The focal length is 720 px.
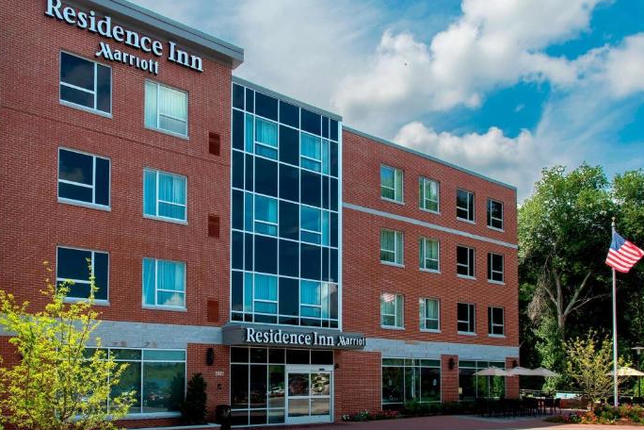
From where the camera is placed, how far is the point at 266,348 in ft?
92.6

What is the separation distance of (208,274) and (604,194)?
39584mm

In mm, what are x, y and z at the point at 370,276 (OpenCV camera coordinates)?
(2261, 2905, 33957)

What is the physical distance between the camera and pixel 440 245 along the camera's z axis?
3843 centimetres

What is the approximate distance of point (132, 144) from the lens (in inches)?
990

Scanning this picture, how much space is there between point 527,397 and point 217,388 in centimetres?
1917

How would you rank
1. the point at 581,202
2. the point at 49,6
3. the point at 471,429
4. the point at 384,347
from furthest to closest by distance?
the point at 581,202
the point at 384,347
the point at 471,429
the point at 49,6

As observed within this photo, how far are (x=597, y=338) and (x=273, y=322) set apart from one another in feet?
120

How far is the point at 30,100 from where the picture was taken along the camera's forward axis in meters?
22.7

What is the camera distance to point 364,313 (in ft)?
109

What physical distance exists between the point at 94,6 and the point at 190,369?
519 inches

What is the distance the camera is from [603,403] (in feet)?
116

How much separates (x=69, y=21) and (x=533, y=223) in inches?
1671

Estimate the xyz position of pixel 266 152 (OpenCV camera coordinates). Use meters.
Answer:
(-2.31, -2.60, 29.94)

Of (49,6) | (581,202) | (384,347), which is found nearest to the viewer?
(49,6)

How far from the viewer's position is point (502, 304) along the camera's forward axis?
42.1 meters

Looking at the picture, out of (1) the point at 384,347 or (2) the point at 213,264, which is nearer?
(2) the point at 213,264

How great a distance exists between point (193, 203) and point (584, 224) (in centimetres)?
3861

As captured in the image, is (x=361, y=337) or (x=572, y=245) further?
(x=572, y=245)

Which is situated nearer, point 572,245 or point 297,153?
point 297,153

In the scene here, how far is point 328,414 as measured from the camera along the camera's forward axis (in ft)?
99.8

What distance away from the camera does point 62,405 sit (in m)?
12.7

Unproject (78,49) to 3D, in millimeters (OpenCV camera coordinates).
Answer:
(-8280, -5622, 24147)
